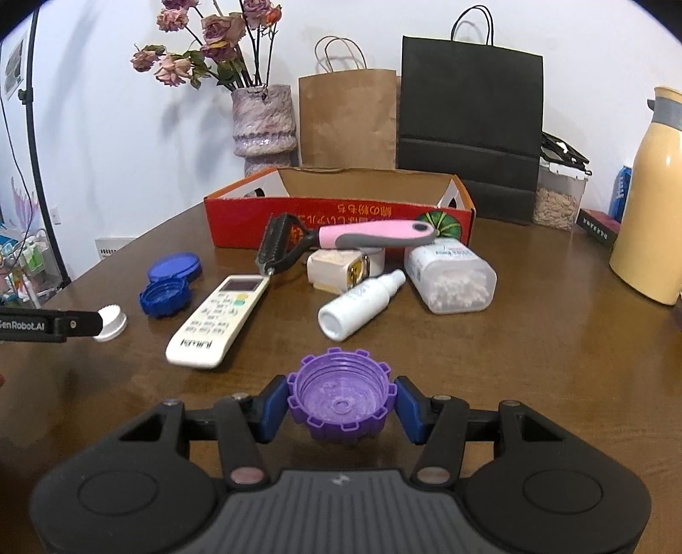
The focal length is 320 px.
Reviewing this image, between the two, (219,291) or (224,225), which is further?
(224,225)

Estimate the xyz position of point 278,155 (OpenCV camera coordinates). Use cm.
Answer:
(-12.8, -30.7, 57.7)

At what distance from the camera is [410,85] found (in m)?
0.432

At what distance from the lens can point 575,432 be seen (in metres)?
0.157

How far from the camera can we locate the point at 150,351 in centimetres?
23.1

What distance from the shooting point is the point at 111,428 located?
16.4 cm

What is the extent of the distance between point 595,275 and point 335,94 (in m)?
0.550

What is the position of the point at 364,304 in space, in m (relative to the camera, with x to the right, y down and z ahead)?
(0.017, -0.003, 0.243)

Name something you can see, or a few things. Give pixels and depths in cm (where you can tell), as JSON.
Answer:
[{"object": "desk", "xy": [533, 354], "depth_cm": 22.3}, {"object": "red box", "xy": [341, 224]}, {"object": "purple cap", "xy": [340, 394], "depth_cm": 13.6}]

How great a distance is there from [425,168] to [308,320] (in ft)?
1.270

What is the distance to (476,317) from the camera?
0.867 feet

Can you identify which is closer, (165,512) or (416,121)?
(165,512)

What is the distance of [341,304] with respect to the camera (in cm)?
23.6

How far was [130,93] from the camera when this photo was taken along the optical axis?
63.6 cm

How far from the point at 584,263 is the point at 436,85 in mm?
374

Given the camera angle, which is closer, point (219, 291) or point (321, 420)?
point (321, 420)

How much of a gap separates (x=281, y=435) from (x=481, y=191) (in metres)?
0.505

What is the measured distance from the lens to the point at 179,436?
7.1 centimetres
